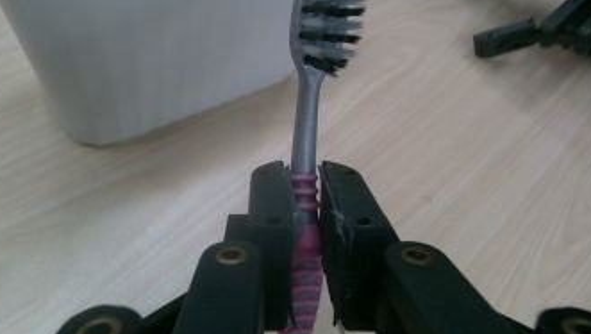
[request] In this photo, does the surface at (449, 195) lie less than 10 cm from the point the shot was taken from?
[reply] no
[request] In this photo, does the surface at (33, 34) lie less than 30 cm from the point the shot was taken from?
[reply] yes
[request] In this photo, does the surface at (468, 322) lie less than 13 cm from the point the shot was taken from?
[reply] yes
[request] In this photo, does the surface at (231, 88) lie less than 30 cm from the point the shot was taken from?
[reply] yes
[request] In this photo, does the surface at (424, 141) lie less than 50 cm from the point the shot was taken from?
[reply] yes
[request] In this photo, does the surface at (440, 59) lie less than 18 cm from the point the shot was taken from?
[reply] no
